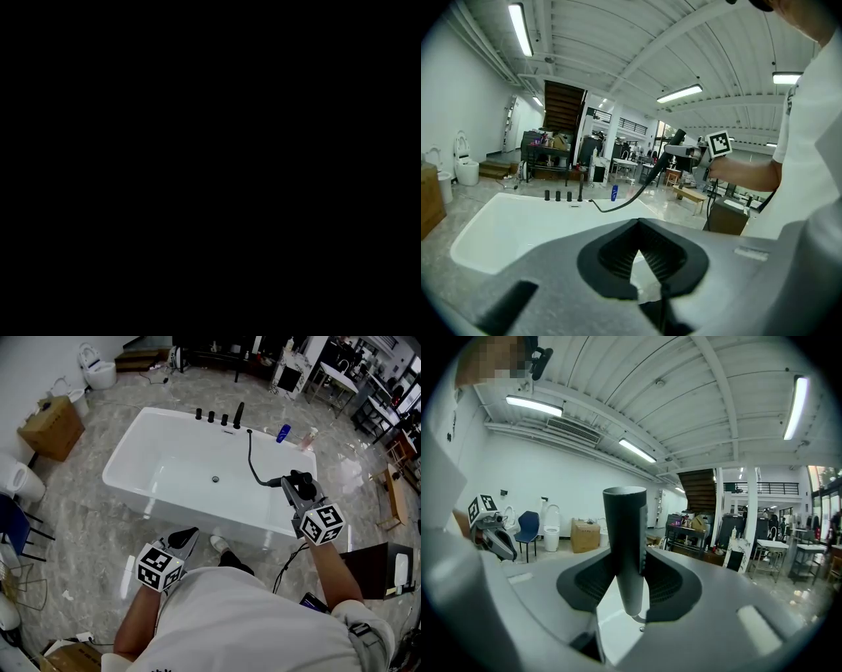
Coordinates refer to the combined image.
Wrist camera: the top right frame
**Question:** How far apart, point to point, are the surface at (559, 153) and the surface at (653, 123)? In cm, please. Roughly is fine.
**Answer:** 536 cm

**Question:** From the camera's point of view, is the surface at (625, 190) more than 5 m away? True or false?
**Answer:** False

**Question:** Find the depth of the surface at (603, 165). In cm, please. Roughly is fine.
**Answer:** 279 cm

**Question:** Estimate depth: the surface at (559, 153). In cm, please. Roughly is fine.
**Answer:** 221 cm

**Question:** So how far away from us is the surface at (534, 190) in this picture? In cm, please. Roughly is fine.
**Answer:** 178 cm

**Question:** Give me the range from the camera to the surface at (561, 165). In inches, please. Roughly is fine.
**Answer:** 112 in

